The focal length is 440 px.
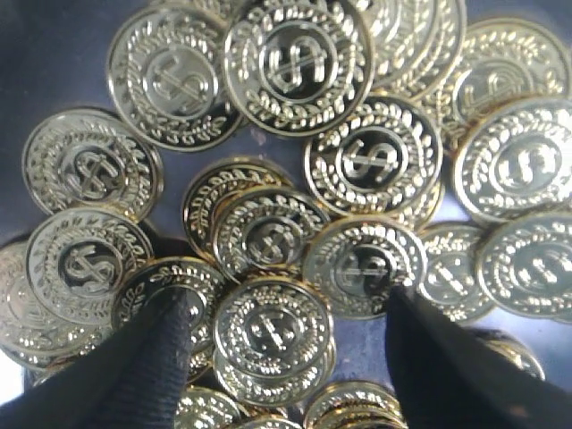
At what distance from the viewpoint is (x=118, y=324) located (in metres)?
0.126

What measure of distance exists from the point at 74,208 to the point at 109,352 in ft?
0.161

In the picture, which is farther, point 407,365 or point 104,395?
point 407,365

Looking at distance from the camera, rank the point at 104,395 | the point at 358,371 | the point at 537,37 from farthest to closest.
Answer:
the point at 358,371 > the point at 537,37 > the point at 104,395

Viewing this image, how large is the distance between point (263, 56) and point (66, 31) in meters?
0.047

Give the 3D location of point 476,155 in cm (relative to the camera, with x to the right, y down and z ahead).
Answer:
(4.8, -1.0, 11.0)

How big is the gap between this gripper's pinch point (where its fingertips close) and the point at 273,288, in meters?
0.011

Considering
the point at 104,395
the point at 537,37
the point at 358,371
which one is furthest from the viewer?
the point at 358,371

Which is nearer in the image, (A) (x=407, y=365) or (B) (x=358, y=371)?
(A) (x=407, y=365)

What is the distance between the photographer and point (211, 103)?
108 mm

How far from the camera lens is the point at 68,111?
110 millimetres

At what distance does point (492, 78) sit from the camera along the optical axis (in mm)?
105

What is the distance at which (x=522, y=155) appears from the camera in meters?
0.109

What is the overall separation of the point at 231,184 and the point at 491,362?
71 mm

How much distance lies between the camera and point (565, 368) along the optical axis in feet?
0.451

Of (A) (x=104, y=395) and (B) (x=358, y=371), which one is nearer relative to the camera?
(A) (x=104, y=395)

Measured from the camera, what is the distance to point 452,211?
0.119 metres

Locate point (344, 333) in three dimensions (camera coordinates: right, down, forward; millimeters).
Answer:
(18, 41, 133)

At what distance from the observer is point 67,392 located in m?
0.070

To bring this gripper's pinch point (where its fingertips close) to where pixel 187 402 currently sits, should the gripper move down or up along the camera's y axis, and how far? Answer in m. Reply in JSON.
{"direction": "down", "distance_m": 0.027}

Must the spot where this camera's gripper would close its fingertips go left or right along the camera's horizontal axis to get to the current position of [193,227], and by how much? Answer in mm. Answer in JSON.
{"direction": "left", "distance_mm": 27}

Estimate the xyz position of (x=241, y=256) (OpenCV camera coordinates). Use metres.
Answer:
(-0.012, 0.016, 0.123)

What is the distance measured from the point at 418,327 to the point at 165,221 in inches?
2.76

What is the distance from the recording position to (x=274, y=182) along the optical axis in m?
0.116

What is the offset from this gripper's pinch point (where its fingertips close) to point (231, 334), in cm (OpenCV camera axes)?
(-1.7, 0.6, 0.9)

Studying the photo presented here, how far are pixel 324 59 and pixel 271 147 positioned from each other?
0.084ft

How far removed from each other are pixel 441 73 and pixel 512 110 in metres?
0.019
